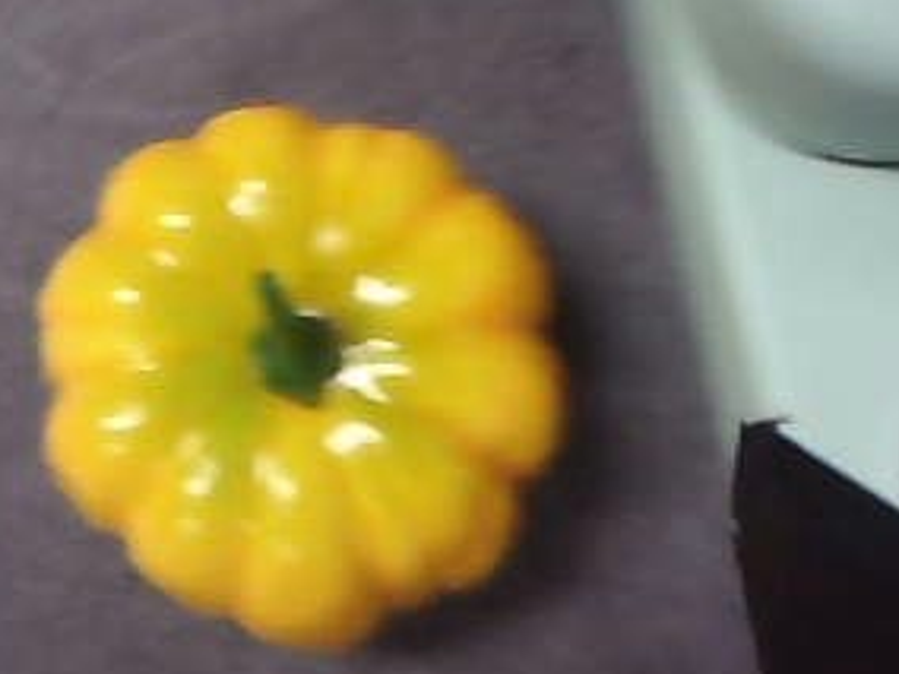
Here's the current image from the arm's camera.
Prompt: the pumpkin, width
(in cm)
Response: 7.8 cm

